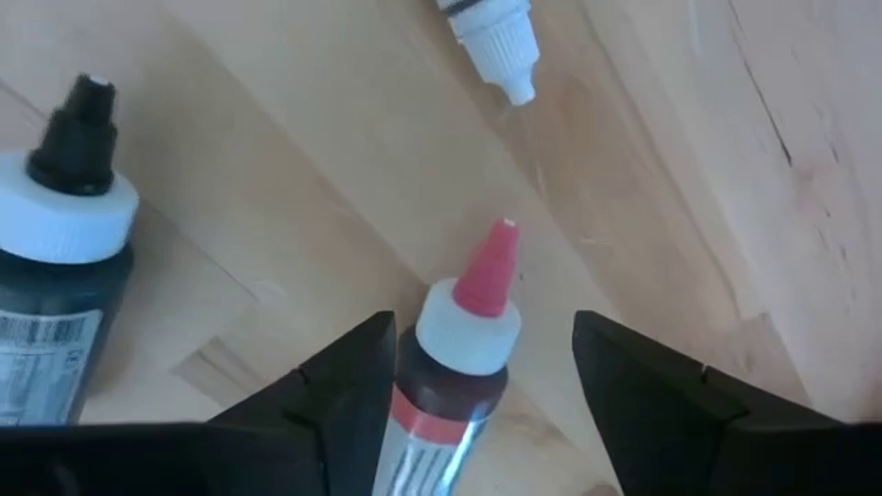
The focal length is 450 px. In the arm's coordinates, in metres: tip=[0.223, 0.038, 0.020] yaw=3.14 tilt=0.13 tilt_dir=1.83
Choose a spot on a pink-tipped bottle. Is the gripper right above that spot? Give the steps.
Pink-tipped bottle: pixel (455, 361)
Where the gripper would land: (481, 301)
Error right in the image ≈ -0.007 m
Error up in the image ≈ -0.015 m
Image right, in the arm's axes = (cos(yaw), sin(yaw)) = (cos(3.14), sin(3.14)) = (-1.000, 0.002)
Image up, in the arm's axes = (-sin(yaw), cos(yaw)) = (-0.002, -1.000)
Move = error right × image right + error up × image up = -0.007 × (-1.000, 0.002) + (-0.015) × (-0.002, -1.000) = (0.007, 0.015) m
New position = tip + move = (0.223, 0.038) + (0.007, 0.015) = (0.230, 0.053) m
Distance to move = √(0.007² + 0.015²) = 0.017 m
Lined up (within 0.02 m)? 0.017 < 0.02, so yes
